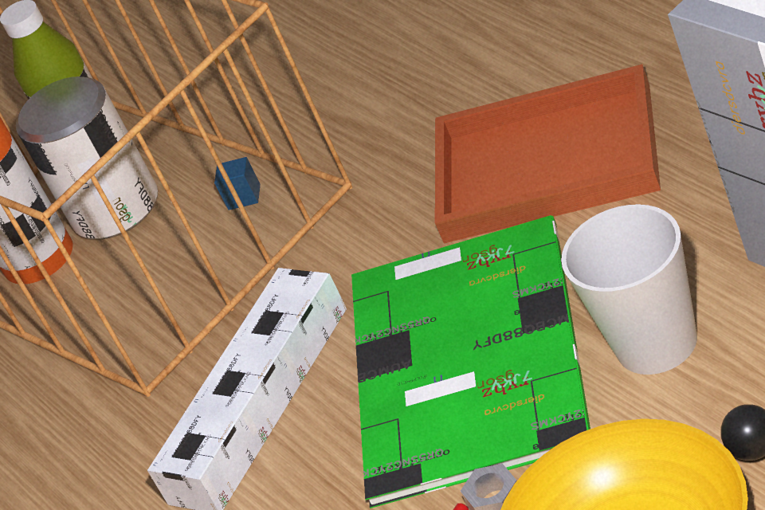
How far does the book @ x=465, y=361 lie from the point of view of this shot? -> 1.55 m
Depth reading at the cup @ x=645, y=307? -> 1.45 m
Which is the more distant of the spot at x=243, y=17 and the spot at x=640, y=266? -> the spot at x=243, y=17
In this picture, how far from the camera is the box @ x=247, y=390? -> 1.56 m
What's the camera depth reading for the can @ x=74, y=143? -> 1.74 m
